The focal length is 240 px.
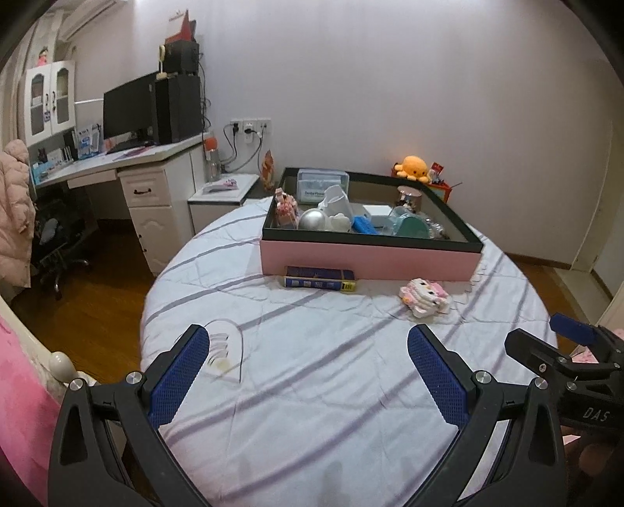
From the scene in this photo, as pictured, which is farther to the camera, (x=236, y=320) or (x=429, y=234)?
(x=429, y=234)

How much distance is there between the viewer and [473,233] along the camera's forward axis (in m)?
0.274

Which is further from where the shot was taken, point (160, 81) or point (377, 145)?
point (377, 145)

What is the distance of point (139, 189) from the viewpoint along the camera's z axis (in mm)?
910

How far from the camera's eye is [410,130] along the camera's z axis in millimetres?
1180

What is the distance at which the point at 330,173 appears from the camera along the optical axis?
0.404m

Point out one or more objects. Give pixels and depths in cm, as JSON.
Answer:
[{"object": "round striped bedspread", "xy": [312, 410], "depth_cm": 15.2}]

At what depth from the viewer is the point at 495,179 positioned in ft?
4.122

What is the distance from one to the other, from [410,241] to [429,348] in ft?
0.607

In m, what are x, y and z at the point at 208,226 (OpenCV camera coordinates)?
(-0.158, -0.049, 0.361)

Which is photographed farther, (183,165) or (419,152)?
(419,152)

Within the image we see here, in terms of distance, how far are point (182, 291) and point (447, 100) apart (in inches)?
62.79

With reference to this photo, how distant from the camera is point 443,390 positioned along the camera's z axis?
2.72 inches

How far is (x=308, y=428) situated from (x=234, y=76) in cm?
153.0

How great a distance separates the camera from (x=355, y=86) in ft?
3.501

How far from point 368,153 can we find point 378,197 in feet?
3.291

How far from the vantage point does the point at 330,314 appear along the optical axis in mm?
230

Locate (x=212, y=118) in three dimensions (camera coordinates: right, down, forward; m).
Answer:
(-0.573, -0.844, 1.203)
